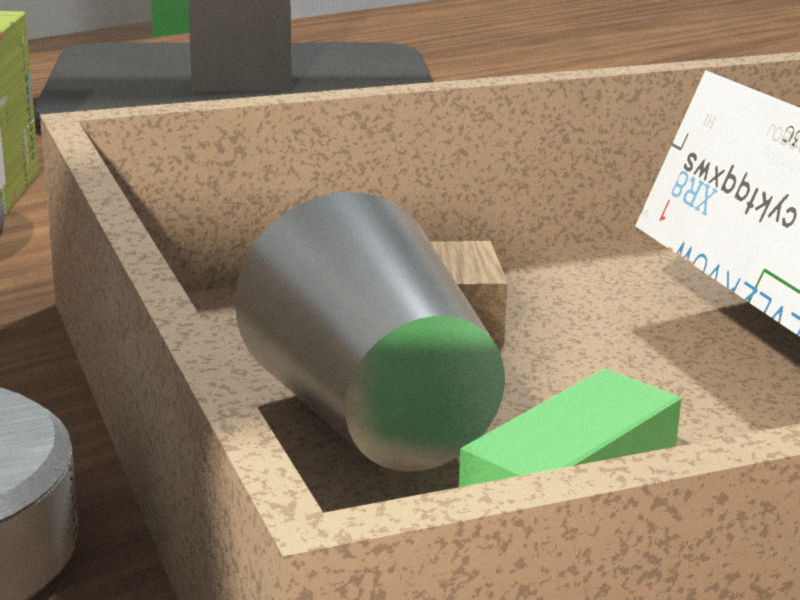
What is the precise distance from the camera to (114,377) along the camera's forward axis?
43.1 centimetres

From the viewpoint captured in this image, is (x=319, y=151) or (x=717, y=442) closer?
(x=717, y=442)

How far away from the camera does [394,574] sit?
275mm

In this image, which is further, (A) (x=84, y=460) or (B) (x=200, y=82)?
(B) (x=200, y=82)

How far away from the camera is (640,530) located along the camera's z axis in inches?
11.59

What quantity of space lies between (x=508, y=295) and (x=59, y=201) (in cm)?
17.4

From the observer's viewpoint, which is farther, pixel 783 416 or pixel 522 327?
pixel 522 327

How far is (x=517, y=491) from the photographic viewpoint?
0.940 ft

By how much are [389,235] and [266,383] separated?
81mm

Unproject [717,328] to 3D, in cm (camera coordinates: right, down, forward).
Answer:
(11.8, 1.1, 53.4)

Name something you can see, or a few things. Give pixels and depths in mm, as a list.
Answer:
- cup (370, 330): 396 mm

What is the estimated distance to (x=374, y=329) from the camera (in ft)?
1.298

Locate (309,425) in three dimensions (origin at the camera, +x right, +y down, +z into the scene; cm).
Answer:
(-2.9, 4.0, 45.9)

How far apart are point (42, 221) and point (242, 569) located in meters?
0.366

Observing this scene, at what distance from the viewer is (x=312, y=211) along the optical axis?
44.7 centimetres

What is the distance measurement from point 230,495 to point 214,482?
0.048 feet

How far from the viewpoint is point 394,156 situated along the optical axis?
0.565m

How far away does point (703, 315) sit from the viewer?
0.545 m
